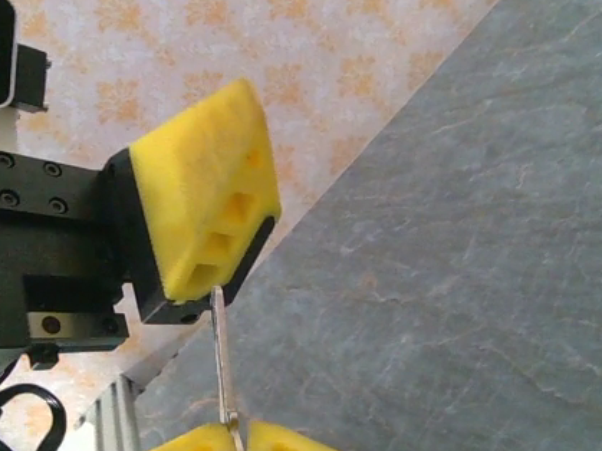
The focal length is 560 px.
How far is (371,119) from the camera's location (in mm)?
709

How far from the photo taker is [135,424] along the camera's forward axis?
1.898 feet

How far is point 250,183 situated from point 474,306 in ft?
0.872

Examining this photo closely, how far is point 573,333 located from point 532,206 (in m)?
0.110

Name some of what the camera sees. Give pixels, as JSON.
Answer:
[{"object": "key", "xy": [226, 375]}]

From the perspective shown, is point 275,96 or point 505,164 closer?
point 505,164

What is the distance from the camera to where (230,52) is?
624mm

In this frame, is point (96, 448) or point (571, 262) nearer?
point (571, 262)

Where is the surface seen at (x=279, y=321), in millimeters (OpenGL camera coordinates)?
(-21, -88, -517)

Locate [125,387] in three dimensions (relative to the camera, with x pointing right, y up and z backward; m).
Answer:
(-0.211, -0.195, -0.655)

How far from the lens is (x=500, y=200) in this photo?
16.73 inches

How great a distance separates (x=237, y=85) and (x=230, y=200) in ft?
0.099

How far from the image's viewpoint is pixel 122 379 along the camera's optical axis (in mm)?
668

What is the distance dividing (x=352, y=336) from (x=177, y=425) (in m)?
0.206

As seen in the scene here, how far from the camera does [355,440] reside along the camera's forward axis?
36.7 cm

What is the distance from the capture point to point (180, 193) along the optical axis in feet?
0.500

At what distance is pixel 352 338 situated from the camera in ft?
1.426

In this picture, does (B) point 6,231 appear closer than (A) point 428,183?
Yes
